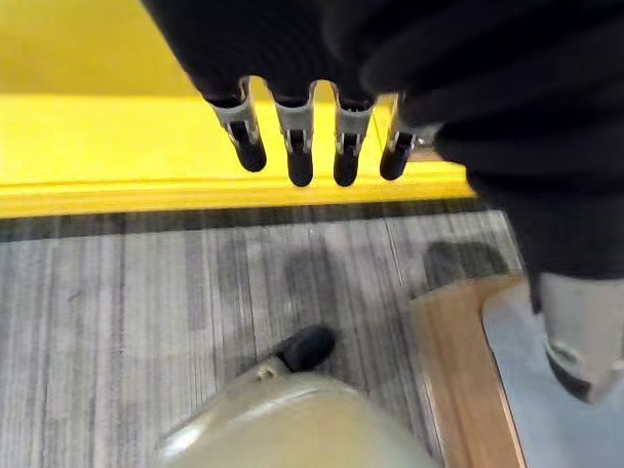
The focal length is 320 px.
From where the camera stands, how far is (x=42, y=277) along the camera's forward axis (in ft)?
1.904

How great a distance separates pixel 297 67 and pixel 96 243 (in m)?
0.647

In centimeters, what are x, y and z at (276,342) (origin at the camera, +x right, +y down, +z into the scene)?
(-6.6, 20.2, 58.8)

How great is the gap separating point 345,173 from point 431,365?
53.7 cm

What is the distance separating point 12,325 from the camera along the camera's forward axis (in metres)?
0.558

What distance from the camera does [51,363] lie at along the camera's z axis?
0.547 m

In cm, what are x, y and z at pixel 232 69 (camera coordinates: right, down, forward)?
(-2.0, -4.1, 8.5)

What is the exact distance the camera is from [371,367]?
589mm

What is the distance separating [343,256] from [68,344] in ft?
1.677

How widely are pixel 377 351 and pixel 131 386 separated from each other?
43.7 centimetres

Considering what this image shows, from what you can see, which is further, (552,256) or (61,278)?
(61,278)

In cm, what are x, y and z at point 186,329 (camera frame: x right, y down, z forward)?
(-22.6, 17.4, 57.9)

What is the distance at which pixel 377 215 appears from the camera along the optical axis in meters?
0.688

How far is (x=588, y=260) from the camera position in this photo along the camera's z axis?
6.8 centimetres

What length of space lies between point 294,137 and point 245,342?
1.678 feet

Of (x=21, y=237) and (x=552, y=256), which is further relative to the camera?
(x=21, y=237)

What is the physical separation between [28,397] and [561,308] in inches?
29.33

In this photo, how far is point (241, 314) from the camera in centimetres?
59.5

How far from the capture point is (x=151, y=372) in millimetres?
555

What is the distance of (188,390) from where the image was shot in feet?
1.805
